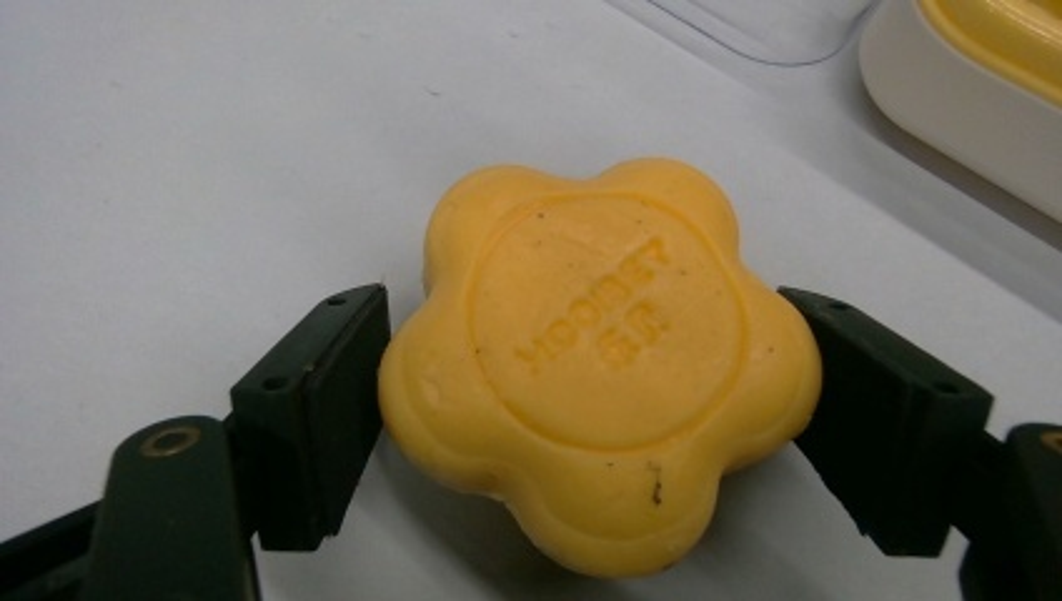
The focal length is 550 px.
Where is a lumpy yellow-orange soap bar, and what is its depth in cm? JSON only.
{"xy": [599, 369], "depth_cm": 7.2}
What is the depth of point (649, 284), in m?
0.076
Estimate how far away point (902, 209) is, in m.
0.124
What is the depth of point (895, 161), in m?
0.129
